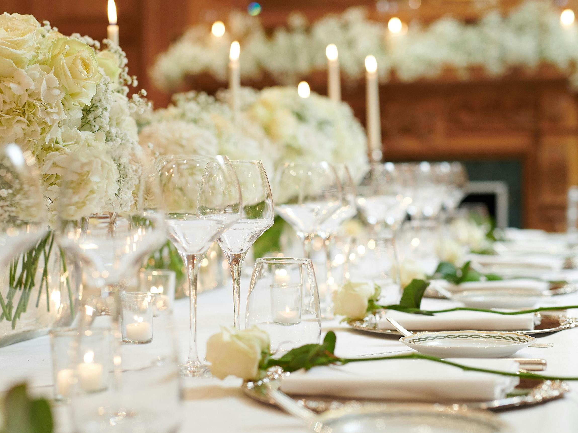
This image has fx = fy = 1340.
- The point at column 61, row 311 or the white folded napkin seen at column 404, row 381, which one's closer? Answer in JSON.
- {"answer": "white folded napkin seen at column 404, row 381"}
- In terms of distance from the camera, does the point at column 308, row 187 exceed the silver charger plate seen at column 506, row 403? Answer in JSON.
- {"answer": true}
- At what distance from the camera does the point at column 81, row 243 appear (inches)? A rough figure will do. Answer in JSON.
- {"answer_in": 51}
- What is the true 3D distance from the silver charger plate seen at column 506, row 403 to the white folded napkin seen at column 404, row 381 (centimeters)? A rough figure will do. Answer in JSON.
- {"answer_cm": 10}
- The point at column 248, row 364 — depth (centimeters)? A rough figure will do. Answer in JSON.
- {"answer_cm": 133}
